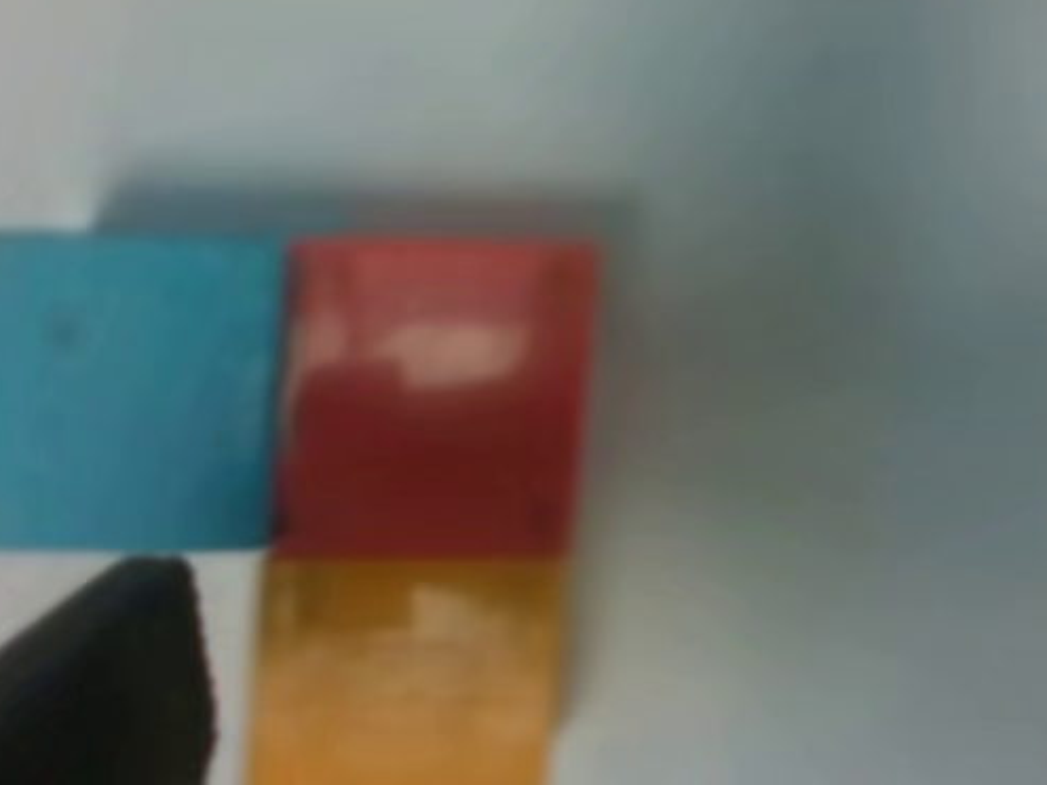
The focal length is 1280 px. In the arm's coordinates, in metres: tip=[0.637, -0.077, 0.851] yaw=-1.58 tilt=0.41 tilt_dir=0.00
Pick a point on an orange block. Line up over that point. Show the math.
Orange block: pixel (408, 669)
Spot straight below the gripper: (628, 466)
Gap right in the image ≈ -0.033 m
Gap up in the image ≈ -0.024 m
Image right, in the arm's axes = (cos(yaw), sin(yaw)) = (cos(-1.58), sin(-1.58)) = (-0.009, -1.000)
Image up, in the arm's axes = (-sin(yaw), cos(yaw)) = (1.000, -0.009)
Move = gap right * image right + gap up * image up = -0.033 * (-0.009, -1.000) + (-0.024) * (1.000, -0.009) = (-0.024, 0.033) m
Goal = tip + move = (0.637, -0.077) + (-0.024, 0.033) = (0.613, -0.044) m
Distance to move = sqrt((-0.024)^2 + 0.033^2) = 0.041 m
Lined up before moving (within 0.02 m)? 0.041 >= 0.02, so no
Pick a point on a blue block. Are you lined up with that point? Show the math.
Blue block: pixel (123, 353)
Spot straight below the gripper: (628, 466)
Gap right in the image ≈ -0.069 m
Gap up in the image ≈ 0.020 m
Image right, in the arm's axes = (cos(yaw), sin(yaw)) = (cos(-1.58), sin(-1.58)) = (-0.009, -1.000)
Image up, in the arm's axes = (-sin(yaw), cos(yaw)) = (1.000, -0.009)
Move = gap right * image right + gap up * image up = -0.069 * (-0.009, -1.000) + 0.020 * (1.000, -0.009) = (0.021, 0.069) m
Goal = tip + move = (0.637, -0.077) + (0.021, 0.069) = (0.658, -0.008) m
Distance to move = sqrt(0.021^2 + 0.069^2) = 0.072 m
Lined up (within 0.02 m)? 0.072 >= 0.02, so no
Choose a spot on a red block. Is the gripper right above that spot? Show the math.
Red block: pixel (438, 378)
Spot straight below the gripper: (628, 466)
Gap right in the image ≈ -0.028 m
Gap up in the image ≈ 0.017 m
Image right, in the arm's axes = (cos(yaw), sin(yaw)) = (cos(-1.58), sin(-1.58)) = (-0.009, -1.000)
Image up, in the arm's axes = (-sin(yaw), cos(yaw)) = (1.000, -0.009)
Move = gap right * image right + gap up * image up = -0.028 * (-0.009, -1.000) + 0.017 * (1.000, -0.009) = (0.017, 0.028) m
Goal = tip + move = (0.637, -0.077) + (0.017, 0.028) = (0.654, -0.049) m
Distance to move = sqrt(0.017^2 + 0.028^2) = 0.033 m
Lined up (within 0.02 m)? 0.033 >= 0.02, so no
